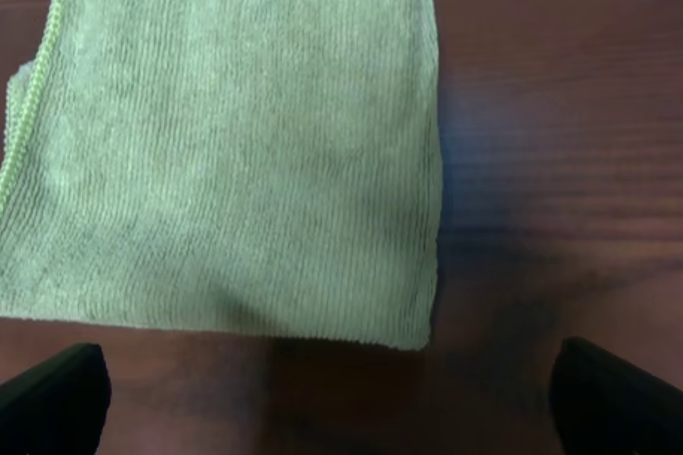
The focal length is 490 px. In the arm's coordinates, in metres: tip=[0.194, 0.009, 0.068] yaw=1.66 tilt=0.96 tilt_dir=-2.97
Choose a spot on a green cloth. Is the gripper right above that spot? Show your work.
Green cloth: at (218, 191)
Where the gripper would land: (345, 403)
Offset right in the image ≈ -0.036 m
Offset up in the image ≈ 0.059 m
Image right, in the arm's axes = (cos(yaw), sin(yaw)) = (cos(1.66), sin(1.66)) = (-0.089, 0.996)
Image up, in the arm's axes = (-sin(yaw), cos(yaw)) = (-0.996, -0.089)
Move = offset right · image right + offset up · image up = -0.036 · (-0.089, 0.996) + 0.059 · (-0.996, -0.089) = (-0.056, -0.041) m
Target = tip + move = (0.194, 0.009) + (-0.056, -0.041) = (0.138, -0.032) m
Length of the move = √((-0.056)² + (-0.041)²) = 0.069 m
Lined up (within 0.02 m)? 0.069 ≥ 0.02, so no
